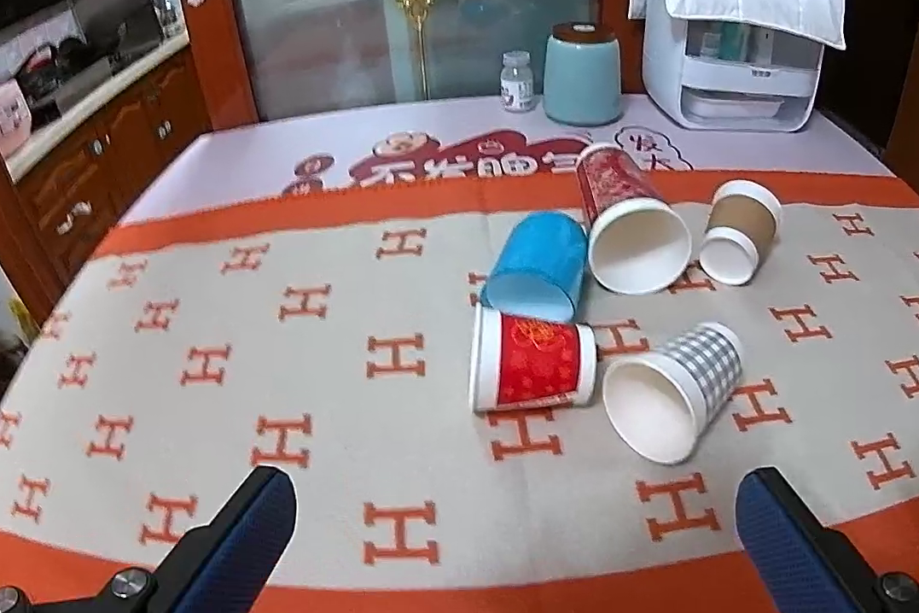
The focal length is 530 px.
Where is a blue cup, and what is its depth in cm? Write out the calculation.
Location: (538, 268)
Endpoints: (497, 257), (586, 271)
Size in pixels = √((586 - 497)² + (271 - 257)²) = 90 px
Physical size ≈ 7.1 cm
Distance from the camera = focal length × physical size / size in pixels = 530 × 7.1 / 90 = 41.8 cm
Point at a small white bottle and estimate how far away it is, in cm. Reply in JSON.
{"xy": [516, 81], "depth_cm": 71.6}
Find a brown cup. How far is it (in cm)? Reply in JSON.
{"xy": [739, 232], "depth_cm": 41.9}
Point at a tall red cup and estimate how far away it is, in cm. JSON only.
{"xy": [631, 235], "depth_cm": 42.0}
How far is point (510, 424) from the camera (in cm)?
35.5
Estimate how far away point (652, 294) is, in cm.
44.4
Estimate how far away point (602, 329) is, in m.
0.42
